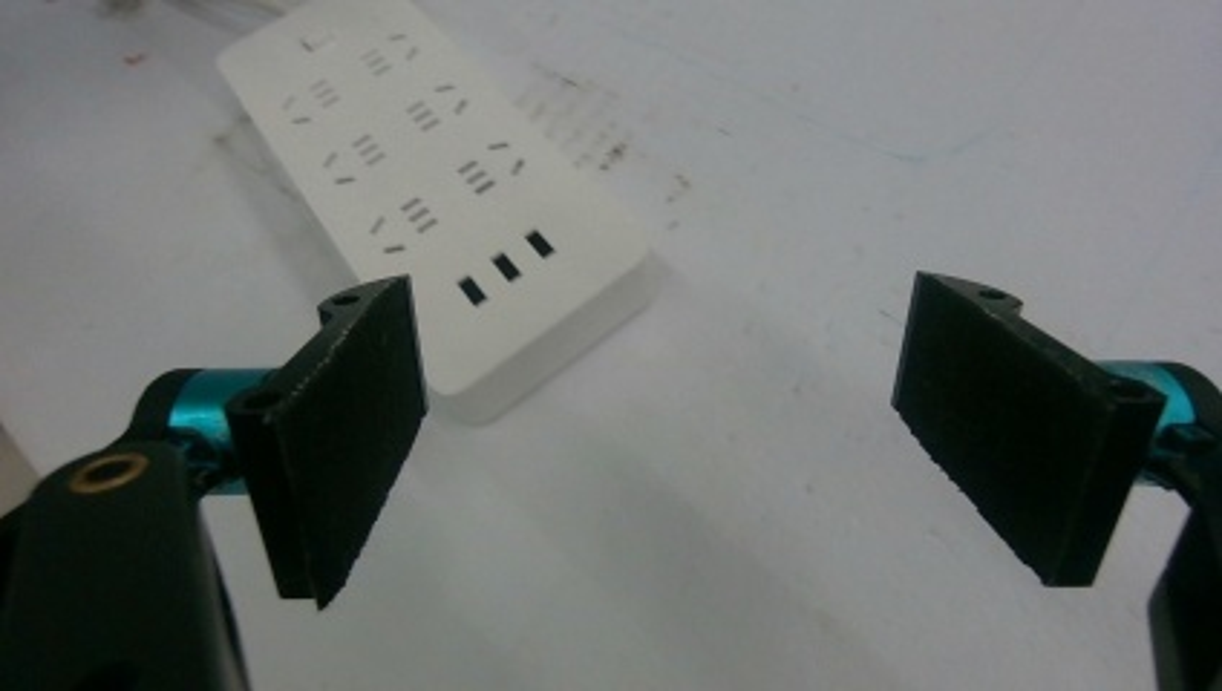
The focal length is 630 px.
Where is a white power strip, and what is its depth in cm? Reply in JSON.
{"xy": [448, 197], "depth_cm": 22.5}
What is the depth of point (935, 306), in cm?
9.9
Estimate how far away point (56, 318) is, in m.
0.264
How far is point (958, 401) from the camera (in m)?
0.094
